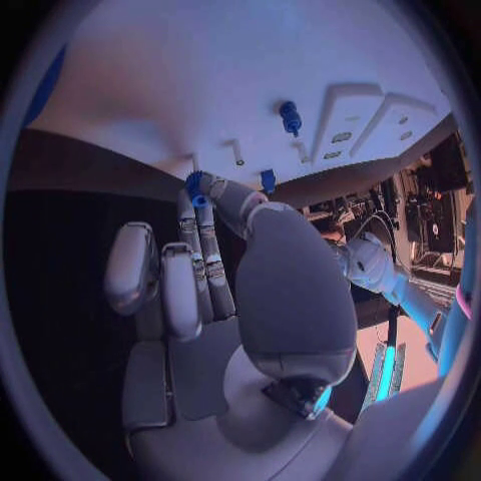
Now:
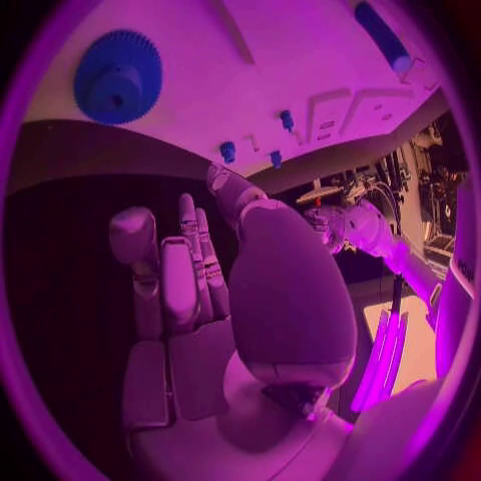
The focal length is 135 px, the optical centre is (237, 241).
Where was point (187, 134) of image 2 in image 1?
[130, 132]
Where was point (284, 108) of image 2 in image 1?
[289, 99]
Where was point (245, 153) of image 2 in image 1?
[223, 168]
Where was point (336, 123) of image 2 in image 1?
[352, 137]
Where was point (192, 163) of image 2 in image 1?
[151, 179]
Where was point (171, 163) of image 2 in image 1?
[120, 178]
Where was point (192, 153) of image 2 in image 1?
[146, 164]
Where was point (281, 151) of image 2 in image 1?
[274, 171]
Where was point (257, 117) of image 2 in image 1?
[243, 107]
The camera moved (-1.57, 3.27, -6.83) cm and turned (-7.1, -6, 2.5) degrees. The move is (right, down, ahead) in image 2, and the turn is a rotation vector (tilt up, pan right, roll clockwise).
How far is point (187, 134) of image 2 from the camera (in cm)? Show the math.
Match in image 1: (130, 132)
Lens distortion: too large to triangulate
Depth ~ 13.6 cm
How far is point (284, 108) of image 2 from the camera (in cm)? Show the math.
Match in image 1: (289, 99)
Lens distortion: too large to triangulate
Depth ~ 12.7 cm
